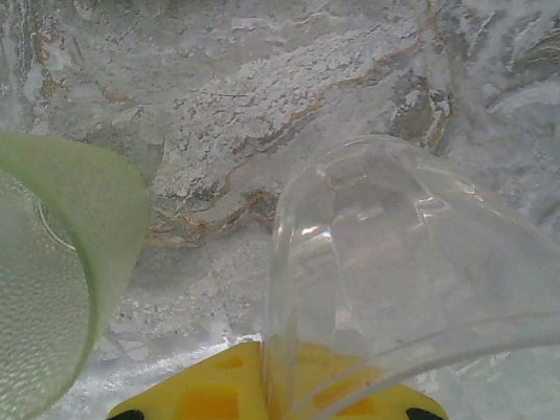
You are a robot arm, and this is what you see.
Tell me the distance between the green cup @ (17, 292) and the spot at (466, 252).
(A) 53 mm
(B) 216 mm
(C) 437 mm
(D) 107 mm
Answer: (B)
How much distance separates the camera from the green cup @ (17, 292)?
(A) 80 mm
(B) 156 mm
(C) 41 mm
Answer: (B)
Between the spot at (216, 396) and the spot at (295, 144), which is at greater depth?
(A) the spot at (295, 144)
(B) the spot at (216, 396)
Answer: (A)
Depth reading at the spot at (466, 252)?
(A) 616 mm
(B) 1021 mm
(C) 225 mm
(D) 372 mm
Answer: (C)
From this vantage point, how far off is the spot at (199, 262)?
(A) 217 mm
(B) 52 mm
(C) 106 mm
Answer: (A)
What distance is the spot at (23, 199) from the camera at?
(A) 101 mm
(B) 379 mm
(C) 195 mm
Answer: (C)
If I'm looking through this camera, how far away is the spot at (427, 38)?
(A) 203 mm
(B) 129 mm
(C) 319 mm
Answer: (A)
